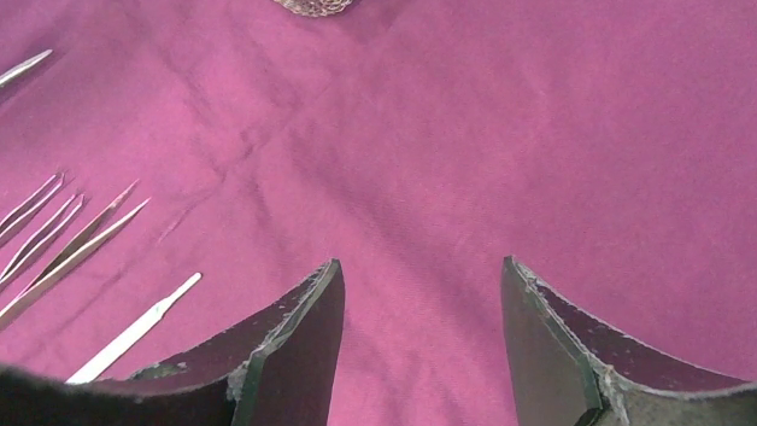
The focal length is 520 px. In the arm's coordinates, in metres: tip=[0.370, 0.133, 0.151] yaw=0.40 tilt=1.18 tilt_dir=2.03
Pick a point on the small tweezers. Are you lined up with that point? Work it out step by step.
Small tweezers: pixel (36, 243)
Spot straight below the gripper: (461, 316)
Error right in the picture ~ -0.278 m
Error up in the picture ~ 0.052 m
Picture right, in the arm's axes = (cos(yaw), sin(yaw)) = (cos(0.40), sin(0.40)) = (0.921, 0.389)
Picture up, in the arm's axes = (-sin(yaw), cos(yaw)) = (-0.389, 0.921)
Move = error right * picture right + error up * picture up = -0.278 * (0.921, 0.389) + 0.052 * (-0.389, 0.921) = (-0.276, -0.060) m
New position = tip + move = (0.370, 0.133) + (-0.276, -0.060) = (0.094, 0.073) m
Length of the move = sqrt((-0.276)**2 + (-0.060)**2) = 0.282 m
Lined up (within 0.02 m)? 0.282 >= 0.02, so no
